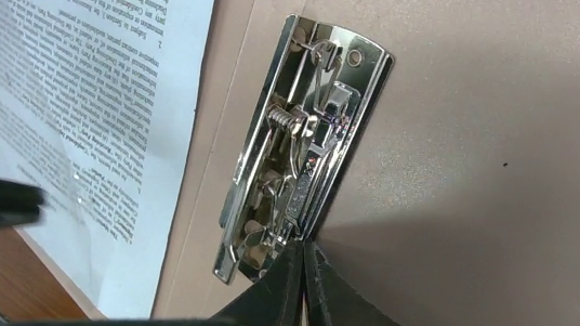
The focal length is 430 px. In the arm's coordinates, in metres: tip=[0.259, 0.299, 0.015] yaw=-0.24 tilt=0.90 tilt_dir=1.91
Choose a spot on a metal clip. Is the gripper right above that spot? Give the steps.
Metal clip: pixel (328, 73)
Going straight down, the gripper lands at: (310, 248)
Offset right in the picture ≈ 0.010 m
Offset up in the picture ≈ 0.059 m
Picture right, in the arm's axes = (cos(yaw), sin(yaw)) = (cos(-0.24), sin(-0.24)) = (0.971, -0.238)
Picture up, in the arm's axes = (-sin(yaw), cos(yaw)) = (0.238, 0.971)
Move = offset right · picture right + offset up · picture up = 0.010 · (0.971, -0.238) + 0.059 · (0.238, 0.971) = (0.024, 0.055) m
New position = tip + move = (0.259, 0.299) + (0.024, 0.055) = (0.283, 0.354) m
Distance to move = √(0.024² + 0.055²) = 0.060 m
Lined up (within 0.02 m)? 0.060 ≥ 0.02, so no
